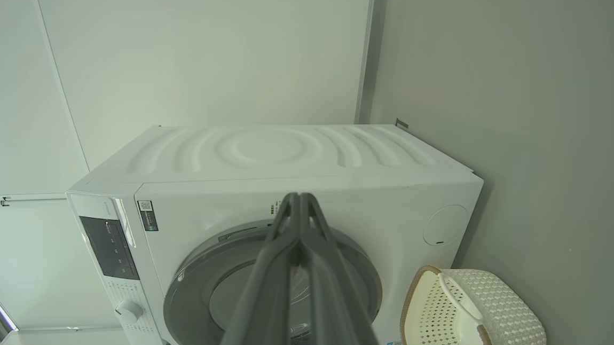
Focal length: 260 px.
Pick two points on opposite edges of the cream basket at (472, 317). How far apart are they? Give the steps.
Physical size ~ 27.4 cm
Endpoints: (401, 317), (536, 317)
Apparent size = 536 - 401 = 135 px
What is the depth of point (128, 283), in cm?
54.1
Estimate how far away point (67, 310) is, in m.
1.327
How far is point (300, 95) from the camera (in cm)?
103.4
